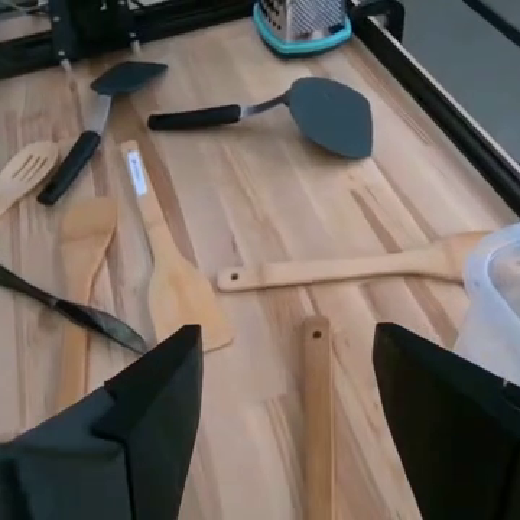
- From the tips of the fingers, how far forward along the approach axis is the black utensil at (87, 317)?
[A] 59.8 cm
[B] 41.9 cm
[C] 29.3 cm
[D] 20.6 cm
- C
